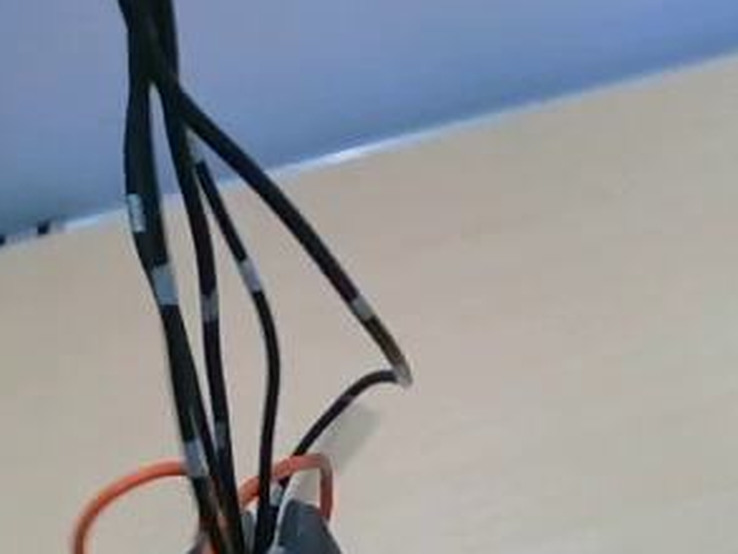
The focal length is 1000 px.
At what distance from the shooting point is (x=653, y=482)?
40.6cm

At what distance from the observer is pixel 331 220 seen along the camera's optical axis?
0.576 metres

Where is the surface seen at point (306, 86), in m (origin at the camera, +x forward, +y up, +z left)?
(0.652, 0.119, 0.041)

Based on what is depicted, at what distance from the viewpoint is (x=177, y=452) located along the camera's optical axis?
0.465m

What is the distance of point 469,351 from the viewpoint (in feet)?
1.570

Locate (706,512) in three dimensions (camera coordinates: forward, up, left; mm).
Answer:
(391, -93, -133)

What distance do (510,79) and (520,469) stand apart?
33.0cm

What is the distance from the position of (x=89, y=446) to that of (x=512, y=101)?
1.223ft

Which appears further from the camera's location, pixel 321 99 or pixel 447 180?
pixel 321 99

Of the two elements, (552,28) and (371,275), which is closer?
(371,275)

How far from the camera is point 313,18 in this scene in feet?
2.053

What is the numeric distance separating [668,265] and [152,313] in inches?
10.52

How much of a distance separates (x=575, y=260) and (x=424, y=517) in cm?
17.4

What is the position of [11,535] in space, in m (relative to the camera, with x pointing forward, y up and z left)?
(0.429, -0.116, 0.161)

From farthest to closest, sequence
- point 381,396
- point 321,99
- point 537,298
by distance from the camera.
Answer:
point 321,99 > point 537,298 > point 381,396

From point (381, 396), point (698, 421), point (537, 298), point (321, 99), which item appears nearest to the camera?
point (698, 421)

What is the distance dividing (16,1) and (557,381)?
38.0 cm

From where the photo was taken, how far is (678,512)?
1.290 feet

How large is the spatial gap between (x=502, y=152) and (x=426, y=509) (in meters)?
0.259

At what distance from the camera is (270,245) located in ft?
1.855

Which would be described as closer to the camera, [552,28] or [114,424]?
[114,424]

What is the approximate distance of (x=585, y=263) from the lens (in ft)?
1.690

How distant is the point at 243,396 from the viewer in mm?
477
